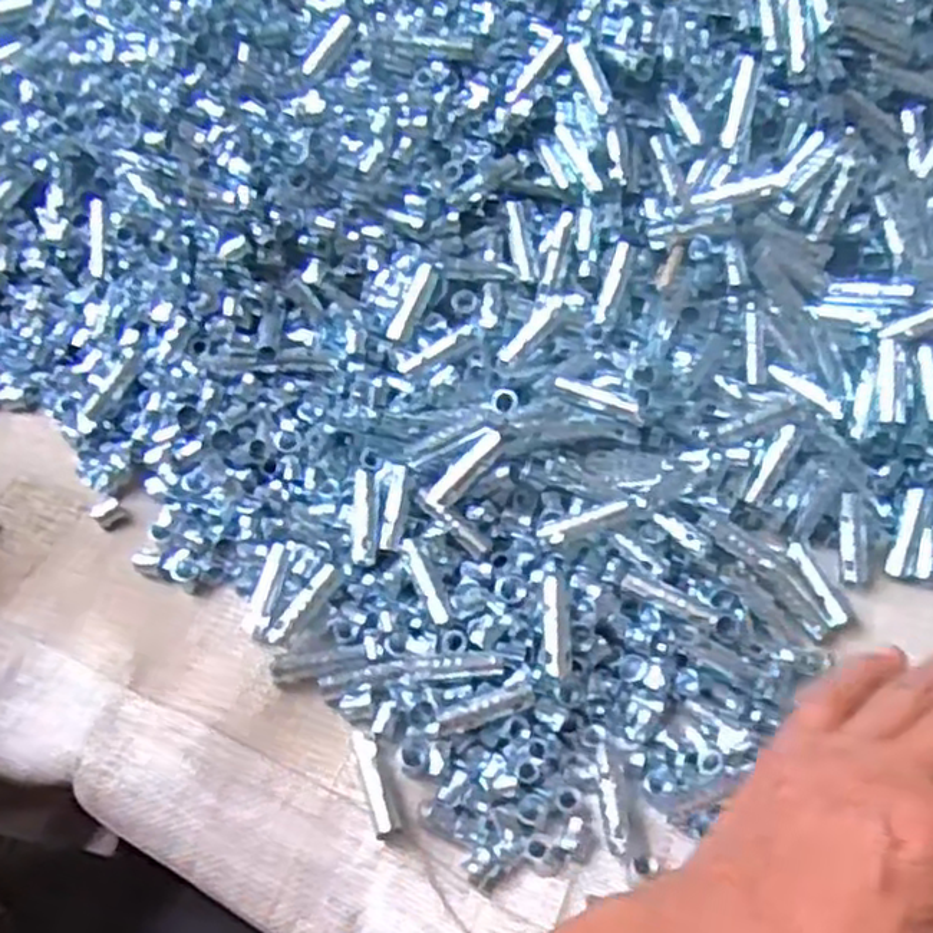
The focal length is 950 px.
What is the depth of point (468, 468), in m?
0.40
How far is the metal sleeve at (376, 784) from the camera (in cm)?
35.8
